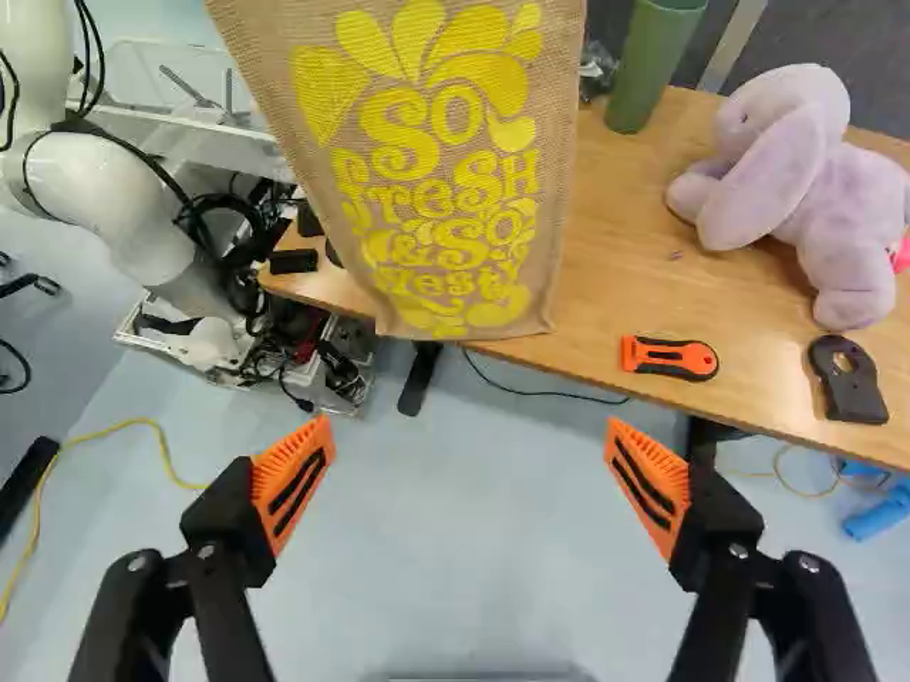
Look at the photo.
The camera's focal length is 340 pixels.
How long do you think the orange cutter is in centimeters? A rough figure will do. Reply in plain English. About 11 centimetres.
Next: the worktop or the bag, which is closer to the camera? Reply in plain English. Going with the bag.
how far away is the lilac plush from the camera in this shot
Report lengths in centimeters. A rough figure will do. Reply in plain English. The depth is 36 centimetres.
Give your best guess for how wide the orange cutter is. Report lengths in centimeters. A rough figure will do. Reply in plain English. 4 centimetres or so.
